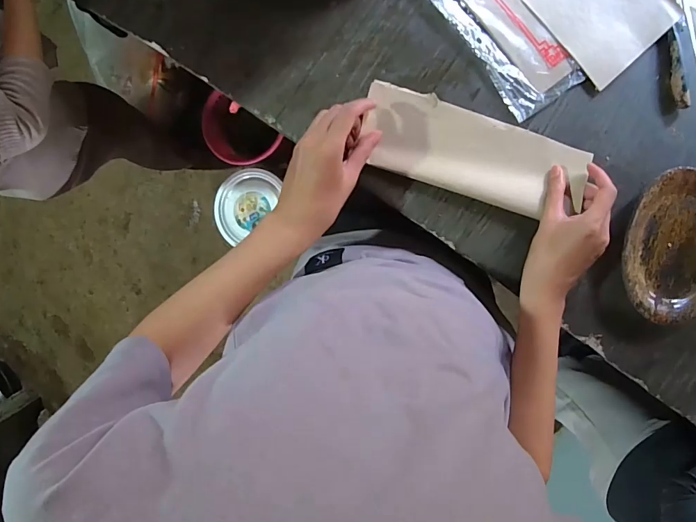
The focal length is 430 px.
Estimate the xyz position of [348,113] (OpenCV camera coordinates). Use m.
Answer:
(0.000, -0.143, 0.399)

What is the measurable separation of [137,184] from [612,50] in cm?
158.4

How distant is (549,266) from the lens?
39.5 centimetres

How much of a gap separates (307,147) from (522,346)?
30.7 centimetres

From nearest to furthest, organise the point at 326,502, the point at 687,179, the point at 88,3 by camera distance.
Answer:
the point at 326,502, the point at 687,179, the point at 88,3

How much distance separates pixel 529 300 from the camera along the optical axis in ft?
1.36

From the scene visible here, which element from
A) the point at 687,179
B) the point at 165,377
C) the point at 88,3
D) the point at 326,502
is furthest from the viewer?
the point at 88,3

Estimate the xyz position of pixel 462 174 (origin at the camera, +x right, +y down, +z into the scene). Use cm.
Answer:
(12.6, -9.4, 45.2)

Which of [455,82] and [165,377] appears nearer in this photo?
[165,377]

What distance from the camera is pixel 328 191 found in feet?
1.36

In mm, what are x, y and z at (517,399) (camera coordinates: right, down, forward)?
(182, 153, 421)

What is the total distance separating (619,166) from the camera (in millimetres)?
423

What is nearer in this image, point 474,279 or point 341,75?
point 341,75

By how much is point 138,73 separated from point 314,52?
0.92 metres

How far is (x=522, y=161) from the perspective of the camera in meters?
0.44

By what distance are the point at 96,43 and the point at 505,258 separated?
1047 mm

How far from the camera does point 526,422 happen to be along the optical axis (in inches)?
16.21

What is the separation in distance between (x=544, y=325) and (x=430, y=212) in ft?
0.58

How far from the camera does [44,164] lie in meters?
0.59

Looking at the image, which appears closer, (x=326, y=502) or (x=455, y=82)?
(x=326, y=502)

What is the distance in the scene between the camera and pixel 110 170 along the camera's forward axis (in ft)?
4.84

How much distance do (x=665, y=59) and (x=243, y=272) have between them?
0.56m

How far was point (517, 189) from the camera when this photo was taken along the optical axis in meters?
0.44
